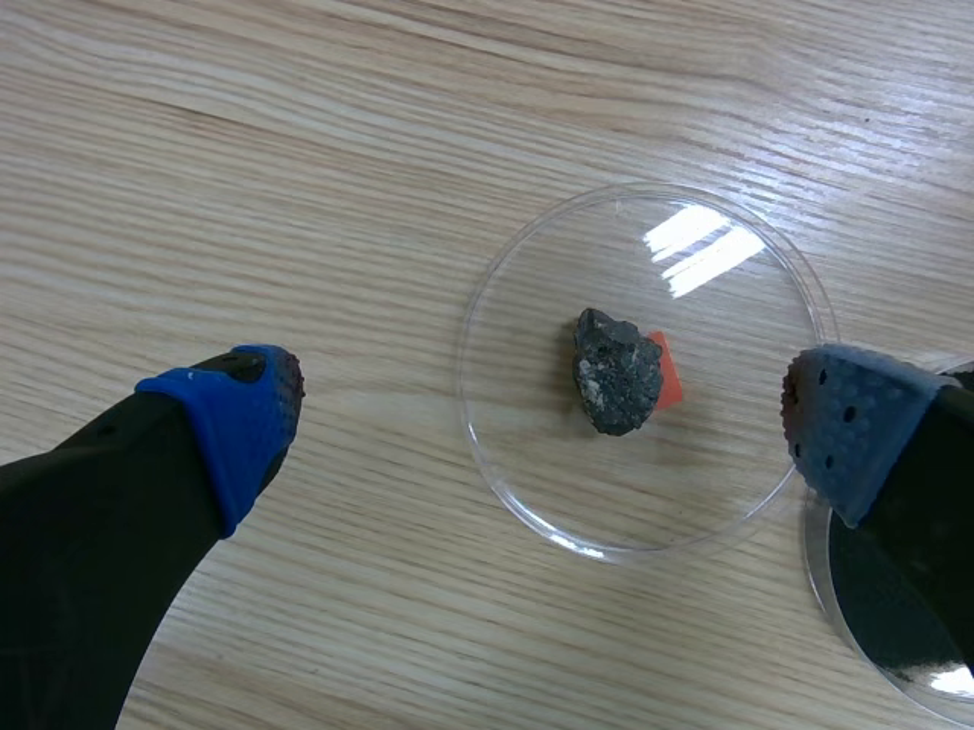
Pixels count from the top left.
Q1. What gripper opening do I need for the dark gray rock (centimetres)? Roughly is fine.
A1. 2

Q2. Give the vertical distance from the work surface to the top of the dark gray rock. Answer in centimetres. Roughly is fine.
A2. 2

